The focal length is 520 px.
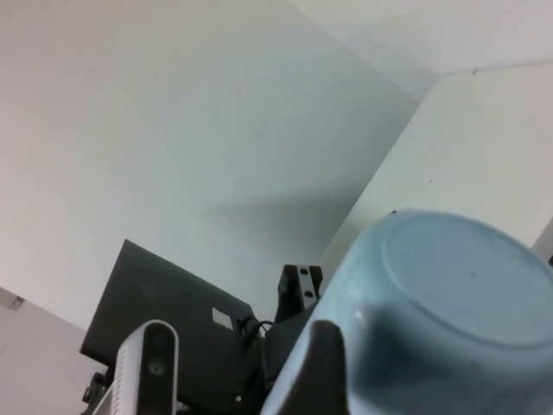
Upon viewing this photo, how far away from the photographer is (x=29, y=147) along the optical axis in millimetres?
1100

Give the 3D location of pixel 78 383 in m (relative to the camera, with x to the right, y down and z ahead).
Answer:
(-0.727, 0.646, 2.001)

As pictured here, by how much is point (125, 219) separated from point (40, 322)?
979 mm

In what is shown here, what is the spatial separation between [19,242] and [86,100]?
13.58 inches

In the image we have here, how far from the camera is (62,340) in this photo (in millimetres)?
1949

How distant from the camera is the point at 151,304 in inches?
32.77

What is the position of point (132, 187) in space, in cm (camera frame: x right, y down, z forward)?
(-30.3, -5.9, 116.0)

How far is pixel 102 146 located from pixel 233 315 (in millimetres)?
472

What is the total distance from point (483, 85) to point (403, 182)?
22.9cm

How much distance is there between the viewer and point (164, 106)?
1.128 meters

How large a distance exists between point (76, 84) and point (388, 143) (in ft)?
2.336

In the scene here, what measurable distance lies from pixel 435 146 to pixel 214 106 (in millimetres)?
473

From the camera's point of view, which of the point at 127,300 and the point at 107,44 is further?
the point at 107,44

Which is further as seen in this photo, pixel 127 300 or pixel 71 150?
pixel 71 150

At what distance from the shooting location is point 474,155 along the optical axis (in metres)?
0.871

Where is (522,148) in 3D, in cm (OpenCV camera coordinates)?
(36.6, -9.5, 76.3)

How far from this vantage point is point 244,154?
119.1cm

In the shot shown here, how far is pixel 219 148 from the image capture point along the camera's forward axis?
3.855 feet

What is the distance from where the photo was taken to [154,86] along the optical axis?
3.654ft

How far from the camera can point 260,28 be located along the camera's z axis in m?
1.124

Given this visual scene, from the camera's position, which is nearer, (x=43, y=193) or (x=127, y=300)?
(x=127, y=300)
